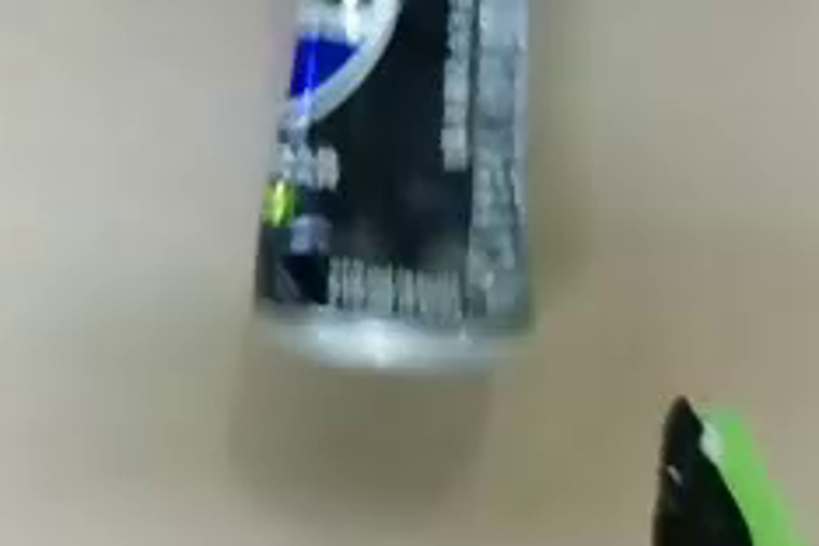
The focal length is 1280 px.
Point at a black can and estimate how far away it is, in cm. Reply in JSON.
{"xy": [407, 22], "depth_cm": 21.1}
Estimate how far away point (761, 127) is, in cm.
24.7
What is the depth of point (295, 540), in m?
0.261
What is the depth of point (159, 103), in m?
0.259
